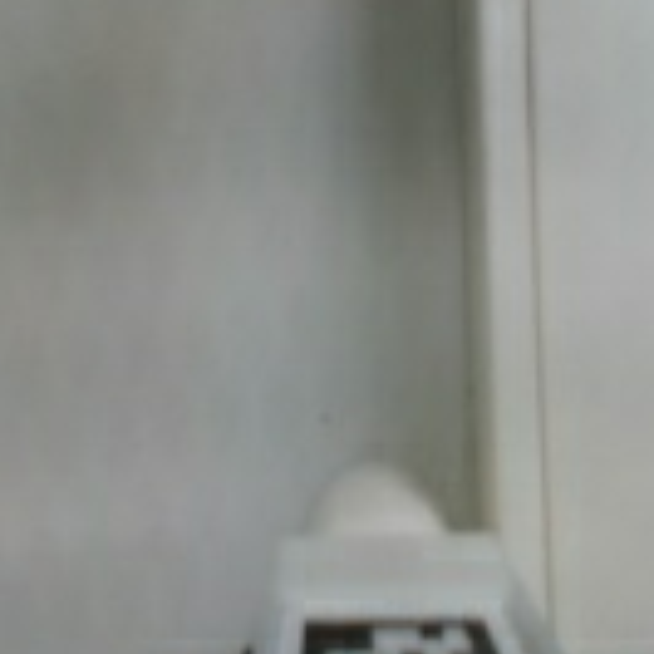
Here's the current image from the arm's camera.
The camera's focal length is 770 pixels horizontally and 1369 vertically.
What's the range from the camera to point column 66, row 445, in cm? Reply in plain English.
Seen from the camera, point column 66, row 445 lies at a depth of 15.1 cm.
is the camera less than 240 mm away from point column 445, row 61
yep
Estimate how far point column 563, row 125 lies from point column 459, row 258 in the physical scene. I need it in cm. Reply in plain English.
Straight-line distance, point column 459, row 258 to point column 563, row 125: 3.2 cm.
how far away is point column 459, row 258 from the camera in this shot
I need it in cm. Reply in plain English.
The distance from the camera to point column 459, row 258 is 14.6 cm.
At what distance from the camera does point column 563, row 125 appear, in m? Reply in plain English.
Point column 563, row 125 lies at roughly 0.118 m from the camera.
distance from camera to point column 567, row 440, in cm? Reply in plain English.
The distance from the camera to point column 567, row 440 is 12.1 cm.
